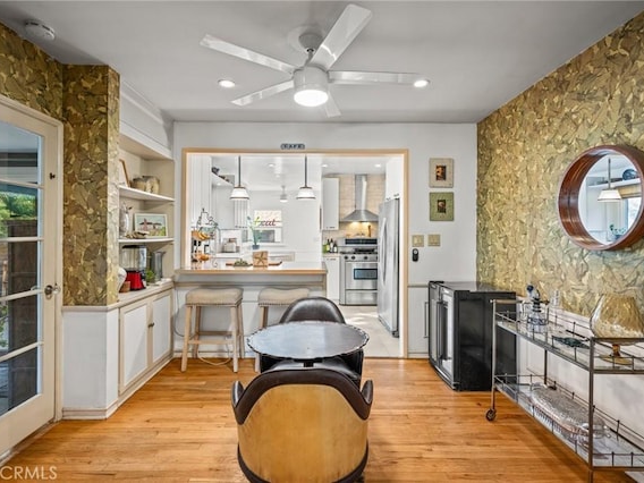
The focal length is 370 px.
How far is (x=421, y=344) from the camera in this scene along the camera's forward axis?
4.00 m

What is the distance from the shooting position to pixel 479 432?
2.52 meters

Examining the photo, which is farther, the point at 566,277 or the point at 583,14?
the point at 566,277

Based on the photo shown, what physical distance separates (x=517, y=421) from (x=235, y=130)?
11.9 ft

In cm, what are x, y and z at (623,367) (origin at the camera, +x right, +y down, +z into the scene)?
(149, 62, 183)

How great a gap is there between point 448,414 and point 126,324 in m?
2.57

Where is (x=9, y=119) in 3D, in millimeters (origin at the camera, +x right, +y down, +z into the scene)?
(-1862, -727, 2238)

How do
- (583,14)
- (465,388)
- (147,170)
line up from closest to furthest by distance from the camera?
(583,14) → (465,388) → (147,170)

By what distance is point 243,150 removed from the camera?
395 cm

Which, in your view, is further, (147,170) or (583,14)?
(147,170)

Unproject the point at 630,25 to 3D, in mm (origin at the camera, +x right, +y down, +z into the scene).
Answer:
(1702, -1189, 2035)

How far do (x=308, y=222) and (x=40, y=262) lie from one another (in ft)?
17.9

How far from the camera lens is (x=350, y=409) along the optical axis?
4.98ft

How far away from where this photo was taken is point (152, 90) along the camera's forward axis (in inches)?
122

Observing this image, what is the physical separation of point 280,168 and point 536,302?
4843 mm

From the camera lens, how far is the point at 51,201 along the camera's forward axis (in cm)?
260

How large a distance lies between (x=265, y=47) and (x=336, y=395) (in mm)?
2088

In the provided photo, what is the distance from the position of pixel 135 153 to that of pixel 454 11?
3.05 m

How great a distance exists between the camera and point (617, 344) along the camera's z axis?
5.96ft

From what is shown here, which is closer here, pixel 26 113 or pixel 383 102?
pixel 26 113

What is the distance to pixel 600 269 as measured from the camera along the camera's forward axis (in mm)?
2238

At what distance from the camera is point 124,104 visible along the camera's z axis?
9.83 feet

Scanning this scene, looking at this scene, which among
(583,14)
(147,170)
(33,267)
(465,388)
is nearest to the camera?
(583,14)
